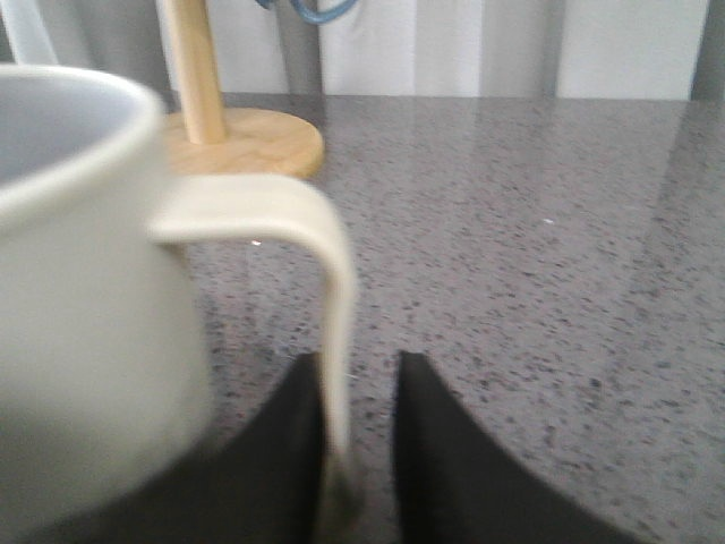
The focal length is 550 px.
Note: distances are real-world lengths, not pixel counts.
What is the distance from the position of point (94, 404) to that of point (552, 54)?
40.6 centimetres

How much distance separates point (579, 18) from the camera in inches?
15.28

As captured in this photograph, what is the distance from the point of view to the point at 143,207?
8.9 centimetres

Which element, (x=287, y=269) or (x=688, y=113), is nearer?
(x=287, y=269)

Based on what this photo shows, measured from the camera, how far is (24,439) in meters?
0.09

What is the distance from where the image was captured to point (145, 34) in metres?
0.47

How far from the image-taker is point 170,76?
1.555 ft

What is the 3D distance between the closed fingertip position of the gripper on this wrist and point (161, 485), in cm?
4.9

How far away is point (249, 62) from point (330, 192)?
0.21m

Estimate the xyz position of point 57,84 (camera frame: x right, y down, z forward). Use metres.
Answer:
(-0.063, -0.036, 0.113)

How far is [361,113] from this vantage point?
1.299 feet

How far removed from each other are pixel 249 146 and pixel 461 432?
266 millimetres

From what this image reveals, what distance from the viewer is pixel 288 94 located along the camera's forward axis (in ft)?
1.47

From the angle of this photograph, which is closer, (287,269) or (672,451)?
(672,451)

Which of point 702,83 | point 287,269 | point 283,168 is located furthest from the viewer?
point 702,83

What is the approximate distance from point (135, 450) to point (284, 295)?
102 mm

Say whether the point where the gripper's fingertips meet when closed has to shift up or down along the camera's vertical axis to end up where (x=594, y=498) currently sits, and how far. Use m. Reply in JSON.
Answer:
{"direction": "down", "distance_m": 0.024}

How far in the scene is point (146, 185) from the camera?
90 mm

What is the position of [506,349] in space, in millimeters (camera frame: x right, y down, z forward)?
(45, 29, 178)

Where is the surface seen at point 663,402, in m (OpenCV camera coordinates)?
(0.083, 0.040, 0.156)

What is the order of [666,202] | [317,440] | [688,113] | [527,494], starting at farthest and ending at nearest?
[688,113] > [666,202] > [317,440] > [527,494]

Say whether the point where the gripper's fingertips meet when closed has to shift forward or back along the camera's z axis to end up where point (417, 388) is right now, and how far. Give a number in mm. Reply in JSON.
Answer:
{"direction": "back", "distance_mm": 23}

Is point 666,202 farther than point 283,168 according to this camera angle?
No

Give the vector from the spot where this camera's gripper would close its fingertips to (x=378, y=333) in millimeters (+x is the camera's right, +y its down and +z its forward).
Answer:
(3, -7, 70)

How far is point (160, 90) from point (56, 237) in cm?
44.4

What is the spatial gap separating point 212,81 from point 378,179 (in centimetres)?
10.7

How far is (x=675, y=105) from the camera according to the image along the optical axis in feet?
1.24
